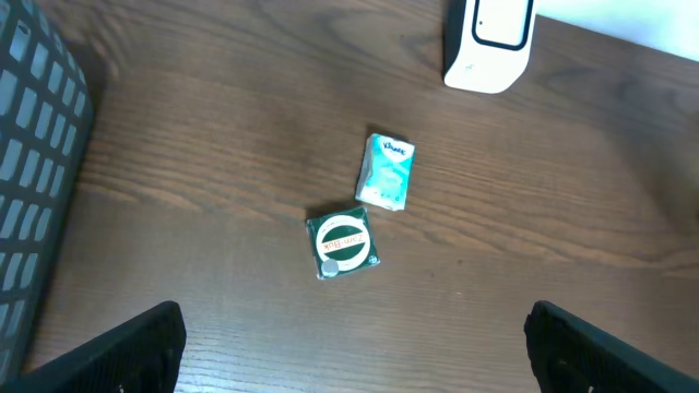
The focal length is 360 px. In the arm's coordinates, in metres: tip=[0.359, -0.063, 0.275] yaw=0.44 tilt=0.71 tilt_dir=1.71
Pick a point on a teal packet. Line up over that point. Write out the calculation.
Teal packet: at (387, 164)
Where the gripper would land: (283, 287)
Offset right in the picture: about 0.101 m
Offset up in the picture: about 0.129 m
Picture right, in the arm's axes = (cos(yaw), sin(yaw)) = (cos(0.44), sin(0.44)) = (0.905, 0.426)
Picture up, in the arm's axes = (-sin(yaw), cos(yaw)) = (-0.426, 0.905)
Move = offset right * picture right + offset up * picture up = 0.101 * (0.905, 0.426) + 0.129 * (-0.426, 0.905) = (0.036, 0.160) m
Target = tip + move = (0.359, -0.063) + (0.036, 0.160) = (0.395, 0.097) m
Distance to move = sqrt(0.036^2 + 0.160^2) = 0.164 m
Lined up to begin with (within 0.02 m)? 0.164 >= 0.02, so no
